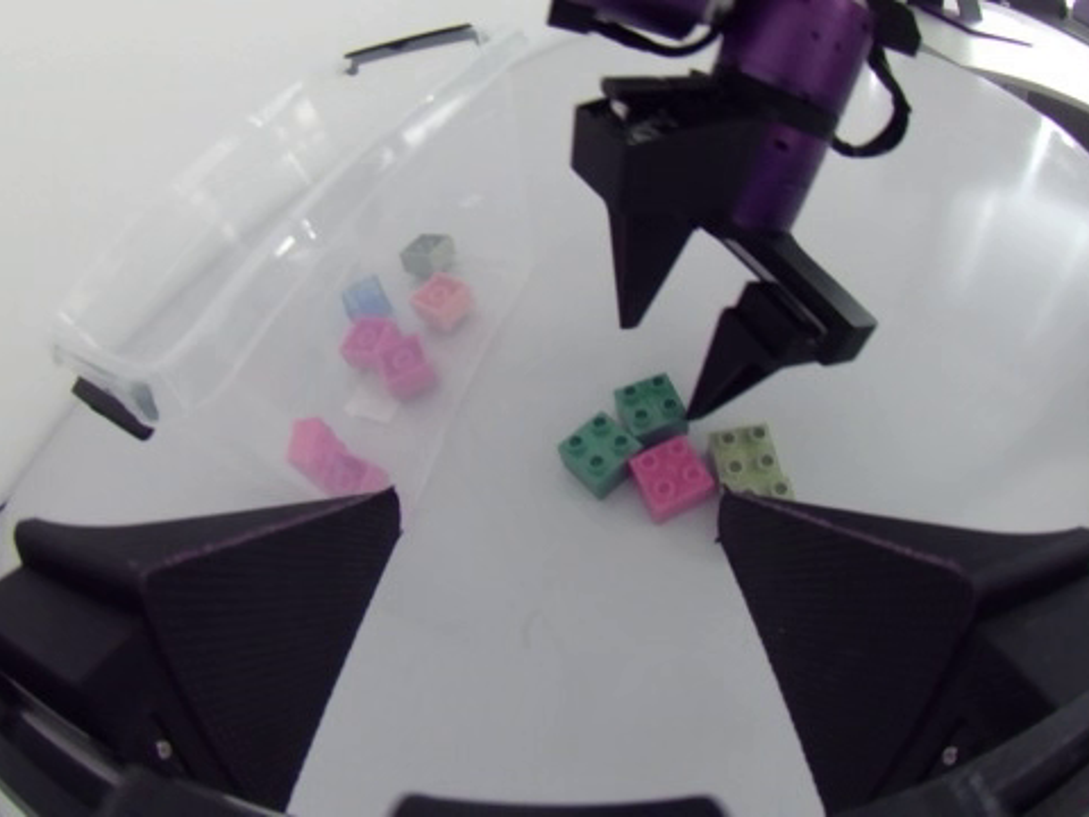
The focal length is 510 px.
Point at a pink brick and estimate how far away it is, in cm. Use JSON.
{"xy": [672, 475], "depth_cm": 23.8}
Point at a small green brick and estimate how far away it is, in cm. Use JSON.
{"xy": [595, 452], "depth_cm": 25.1}
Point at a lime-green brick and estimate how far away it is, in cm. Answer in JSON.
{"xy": [743, 445], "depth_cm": 24.0}
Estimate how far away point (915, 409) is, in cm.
24.8
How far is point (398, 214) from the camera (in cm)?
21.2
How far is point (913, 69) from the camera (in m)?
0.57
